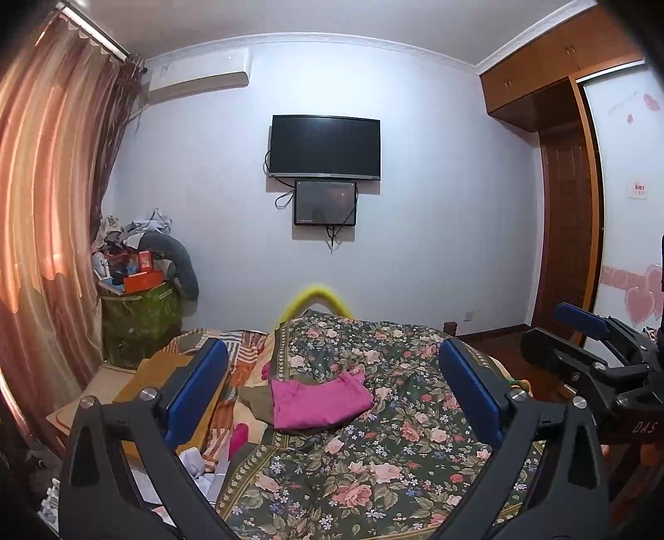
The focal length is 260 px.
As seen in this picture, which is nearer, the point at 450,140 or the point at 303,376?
the point at 303,376

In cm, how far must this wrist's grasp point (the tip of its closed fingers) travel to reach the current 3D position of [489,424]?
8.9

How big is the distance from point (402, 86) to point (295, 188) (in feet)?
3.807

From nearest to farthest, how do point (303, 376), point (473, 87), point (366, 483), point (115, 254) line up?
1. point (366, 483)
2. point (303, 376)
3. point (115, 254)
4. point (473, 87)

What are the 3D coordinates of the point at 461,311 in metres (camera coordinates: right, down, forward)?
(1.058, 0.360, 1.897)

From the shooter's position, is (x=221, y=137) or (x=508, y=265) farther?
(x=508, y=265)

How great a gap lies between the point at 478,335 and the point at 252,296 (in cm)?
190.8

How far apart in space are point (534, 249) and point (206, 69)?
125.27 inches

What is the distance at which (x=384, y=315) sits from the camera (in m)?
1.810

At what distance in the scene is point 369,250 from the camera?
1.713 meters

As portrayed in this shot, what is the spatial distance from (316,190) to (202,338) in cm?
107.6

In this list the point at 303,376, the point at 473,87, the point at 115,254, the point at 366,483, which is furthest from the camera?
the point at 473,87

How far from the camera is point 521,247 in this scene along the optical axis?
187.1cm

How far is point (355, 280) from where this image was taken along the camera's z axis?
173.8cm

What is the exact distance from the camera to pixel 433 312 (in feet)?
6.102

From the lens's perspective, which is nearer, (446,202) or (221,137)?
(221,137)

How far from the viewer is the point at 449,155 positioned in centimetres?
165.5

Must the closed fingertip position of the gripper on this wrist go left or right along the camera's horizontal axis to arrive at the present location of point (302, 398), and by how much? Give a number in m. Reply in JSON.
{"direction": "left", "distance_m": 0.081}

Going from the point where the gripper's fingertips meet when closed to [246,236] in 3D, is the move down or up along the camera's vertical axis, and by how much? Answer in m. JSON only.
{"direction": "up", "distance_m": 0.240}

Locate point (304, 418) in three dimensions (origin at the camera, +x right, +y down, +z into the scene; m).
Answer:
(-0.069, 0.361, 0.535)

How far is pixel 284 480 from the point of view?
362mm

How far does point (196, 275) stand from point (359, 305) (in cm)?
116.9

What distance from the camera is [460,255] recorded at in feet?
5.912

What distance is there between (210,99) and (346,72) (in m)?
1.013

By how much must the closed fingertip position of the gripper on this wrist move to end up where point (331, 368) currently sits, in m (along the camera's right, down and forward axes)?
(-0.006, 0.294, 0.656)

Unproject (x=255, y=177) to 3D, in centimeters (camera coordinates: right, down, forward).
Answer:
(-51.6, -59.2, 155.0)

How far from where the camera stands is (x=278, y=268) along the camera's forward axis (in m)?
1.665
